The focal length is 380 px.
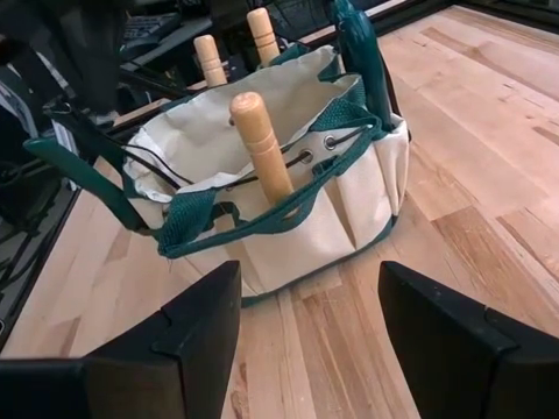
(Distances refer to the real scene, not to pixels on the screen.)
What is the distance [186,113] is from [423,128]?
0.873 feet

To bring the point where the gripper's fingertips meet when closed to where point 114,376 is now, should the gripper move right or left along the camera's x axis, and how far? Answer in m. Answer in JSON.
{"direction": "left", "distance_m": 0.028}

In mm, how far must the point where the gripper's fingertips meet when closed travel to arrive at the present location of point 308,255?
172

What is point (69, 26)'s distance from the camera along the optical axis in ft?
0.73

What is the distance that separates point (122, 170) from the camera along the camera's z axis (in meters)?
0.26

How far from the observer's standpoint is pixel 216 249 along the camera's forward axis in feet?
0.86

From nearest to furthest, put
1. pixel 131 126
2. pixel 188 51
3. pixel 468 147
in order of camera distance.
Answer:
pixel 468 147 → pixel 131 126 → pixel 188 51

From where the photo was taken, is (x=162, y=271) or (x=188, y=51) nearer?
(x=162, y=271)

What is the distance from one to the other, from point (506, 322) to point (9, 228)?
3676mm

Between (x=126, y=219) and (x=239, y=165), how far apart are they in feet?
0.38

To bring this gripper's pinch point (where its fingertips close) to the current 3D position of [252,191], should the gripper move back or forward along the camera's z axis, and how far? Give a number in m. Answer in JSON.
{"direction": "forward", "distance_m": 0.122}

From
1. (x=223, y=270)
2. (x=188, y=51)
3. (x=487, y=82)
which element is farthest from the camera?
(x=188, y=51)

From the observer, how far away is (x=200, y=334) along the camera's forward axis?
6.7 centimetres

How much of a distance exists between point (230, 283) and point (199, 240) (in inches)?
6.01

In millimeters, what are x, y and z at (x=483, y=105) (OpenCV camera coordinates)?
(230, -118, 419)

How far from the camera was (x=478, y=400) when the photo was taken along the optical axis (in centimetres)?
6.3

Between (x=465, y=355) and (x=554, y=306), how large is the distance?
0.730 feet

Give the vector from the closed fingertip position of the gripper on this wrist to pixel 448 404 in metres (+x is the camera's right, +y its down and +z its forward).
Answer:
(0.021, 0.019, -0.038)

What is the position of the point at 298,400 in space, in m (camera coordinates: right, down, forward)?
(0.013, 0.127, 0.248)

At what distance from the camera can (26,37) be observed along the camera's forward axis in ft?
0.75

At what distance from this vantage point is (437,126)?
0.42 metres

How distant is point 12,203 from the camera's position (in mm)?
3015

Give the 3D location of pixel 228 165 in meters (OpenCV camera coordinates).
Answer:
(-0.047, -0.040, 0.347)

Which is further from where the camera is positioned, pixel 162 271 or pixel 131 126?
pixel 131 126

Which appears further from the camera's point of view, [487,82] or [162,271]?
[487,82]

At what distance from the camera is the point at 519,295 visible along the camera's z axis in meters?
0.25

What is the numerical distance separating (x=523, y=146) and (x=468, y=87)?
5.49 inches
